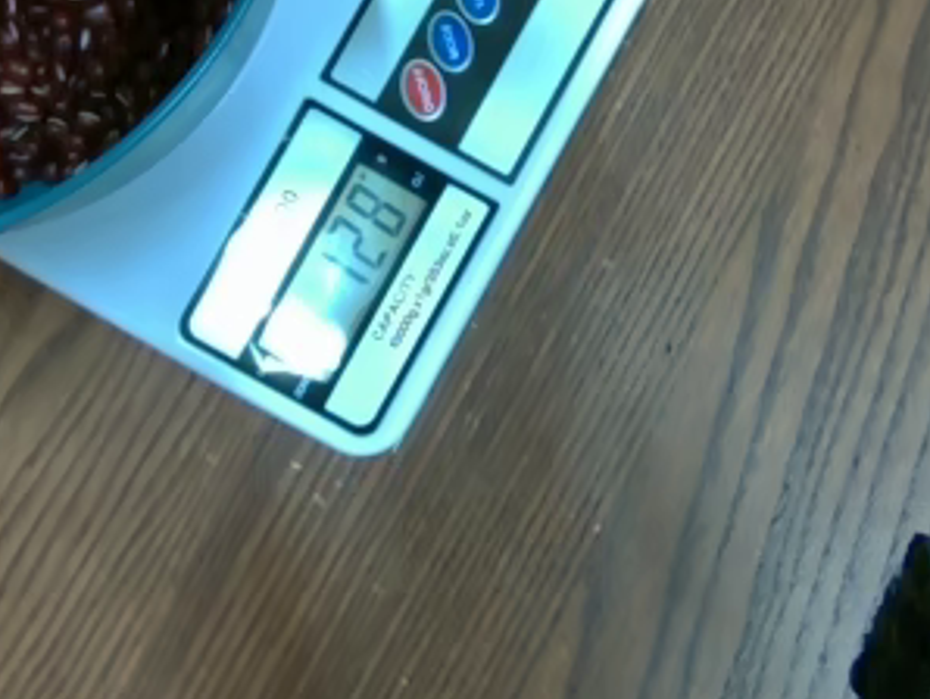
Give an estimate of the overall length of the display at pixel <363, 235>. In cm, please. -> 5.6 centimetres
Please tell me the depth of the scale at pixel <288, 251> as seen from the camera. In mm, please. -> 255 millimetres
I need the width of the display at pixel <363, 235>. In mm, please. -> 20 millimetres
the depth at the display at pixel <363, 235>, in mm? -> 256 millimetres
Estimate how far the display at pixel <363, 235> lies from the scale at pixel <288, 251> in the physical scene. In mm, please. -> 19 millimetres
